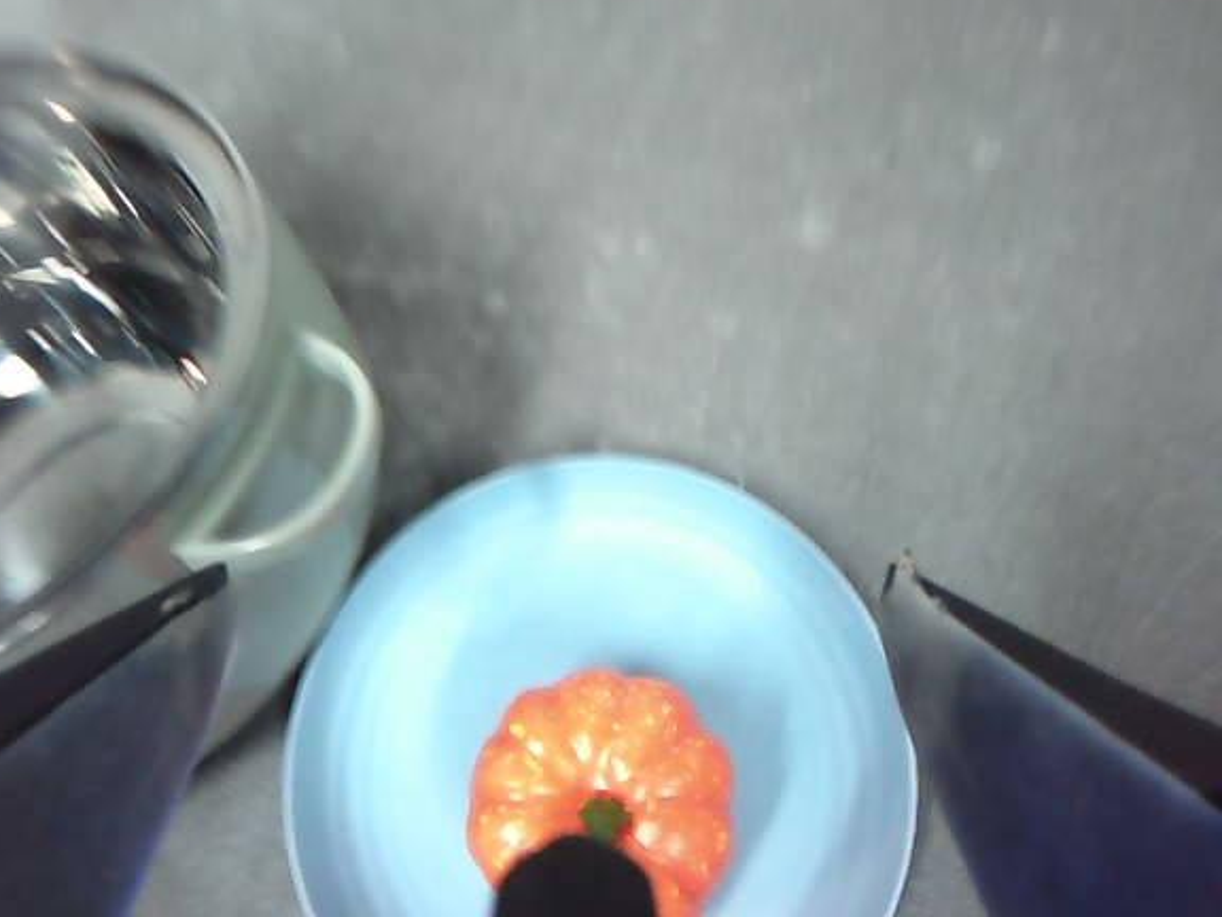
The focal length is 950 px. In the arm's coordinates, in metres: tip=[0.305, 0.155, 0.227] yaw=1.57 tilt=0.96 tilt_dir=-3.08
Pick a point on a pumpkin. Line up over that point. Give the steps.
Pumpkin: pixel (601, 752)
Going straight down, the gripper lands at: (598, 813)
Error right in the picture: about 0.002 m
Error up in the picture: about 0.016 m
Picture right, in the arm's axes = (cos(yaw), sin(yaw)) = (cos(1.57), sin(1.57)) = (0.001, 1.000)
Picture up, in the arm's axes = (-sin(yaw), cos(yaw)) = (-1.000, 0.001)
Move = error right * picture right + error up * picture up = 0.002 * (0.001, 1.000) + 0.016 * (-1.000, 0.001) = (-0.016, 0.002) m
Goal = tip + move = (0.305, 0.155) + (-0.016, 0.002) = (0.289, 0.157) m
Length of the move = sqrt((-0.016)^2 + 0.002^2) = 0.016 m
Lined up to begin with (within 0.02 m)? 0.016 < 0.02, so yes
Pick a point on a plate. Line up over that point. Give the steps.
Plate: pixel (554, 567)
Going straight down, the gripper lands at: (598, 813)
Error right in the picture: about -0.016 m
Error up in the picture: about 0.096 m
Picture right, in the arm's axes = (cos(yaw), sin(yaw)) = (cos(1.57), sin(1.57)) = (0.001, 1.000)
Picture up, in the arm's axes = (-sin(yaw), cos(yaw)) = (-1.000, 0.001)
Move = error right * picture right + error up * picture up = -0.016 * (0.001, 1.000) + 0.096 * (-1.000, 0.001) = (-0.096, -0.016) m
Goal = tip + move = (0.305, 0.155) + (-0.096, -0.016) = (0.209, 0.139) m
Length of the move = sqrt((-0.096)^2 + (-0.016)^2) = 0.097 m
Lined up to begin with (within 0.02 m)? 0.097 >= 0.02, so no
